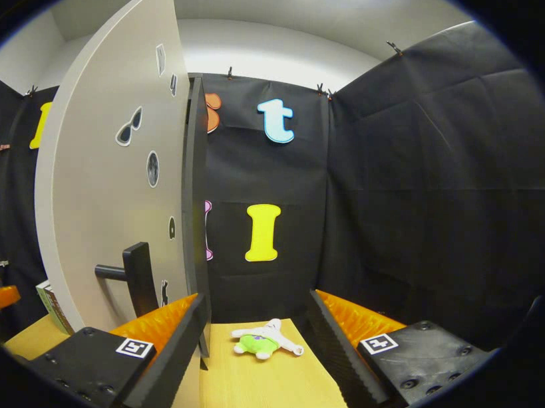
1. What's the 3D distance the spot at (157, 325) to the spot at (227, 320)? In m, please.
0.634 m
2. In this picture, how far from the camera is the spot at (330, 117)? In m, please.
0.671 m
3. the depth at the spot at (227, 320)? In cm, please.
59.6 cm
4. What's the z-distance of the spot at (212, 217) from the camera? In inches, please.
22.8 in
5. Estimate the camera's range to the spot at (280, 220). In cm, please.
63.8 cm
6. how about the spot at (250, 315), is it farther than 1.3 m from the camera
no
